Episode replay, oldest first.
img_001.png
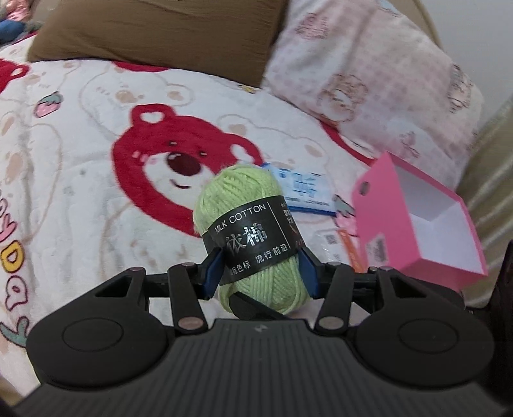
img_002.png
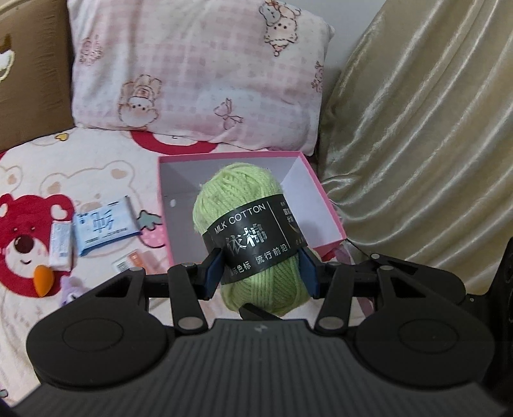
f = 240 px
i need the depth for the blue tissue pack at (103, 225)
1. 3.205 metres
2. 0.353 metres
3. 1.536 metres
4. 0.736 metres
2
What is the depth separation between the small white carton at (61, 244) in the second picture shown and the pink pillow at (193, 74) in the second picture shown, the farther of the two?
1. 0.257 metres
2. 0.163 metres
2
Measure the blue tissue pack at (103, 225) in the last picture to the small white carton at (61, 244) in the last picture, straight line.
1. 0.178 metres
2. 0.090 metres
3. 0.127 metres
2
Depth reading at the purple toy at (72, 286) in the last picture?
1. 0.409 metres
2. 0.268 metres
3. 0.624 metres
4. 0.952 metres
2
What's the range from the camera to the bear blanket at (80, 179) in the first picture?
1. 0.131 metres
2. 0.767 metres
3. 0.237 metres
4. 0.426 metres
3
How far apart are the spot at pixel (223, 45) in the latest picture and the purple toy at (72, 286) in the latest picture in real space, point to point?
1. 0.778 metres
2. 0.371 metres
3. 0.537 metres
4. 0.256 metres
3
